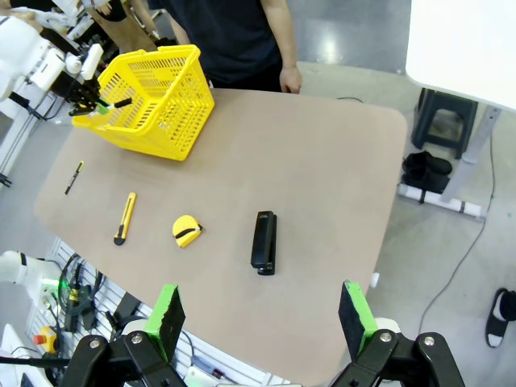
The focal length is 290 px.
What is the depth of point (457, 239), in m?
1.231
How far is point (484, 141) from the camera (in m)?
0.758
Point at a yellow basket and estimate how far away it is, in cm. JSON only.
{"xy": [164, 81], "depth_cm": 76.2}
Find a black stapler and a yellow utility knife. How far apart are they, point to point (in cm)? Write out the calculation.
Black stapler: at (264, 242), depth ~ 52.6 cm
Yellow utility knife: at (121, 235), depth ~ 68.6 cm
Offset across the image ~ 35.8 cm
Depth offset = 68.6 - 52.6 = 16.0 cm
Total distance = sqrt(offset across the image**2 + depth offset**2) = sqrt(35.8**2 + 16.0**2) = 39.2 cm
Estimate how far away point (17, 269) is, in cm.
72.7
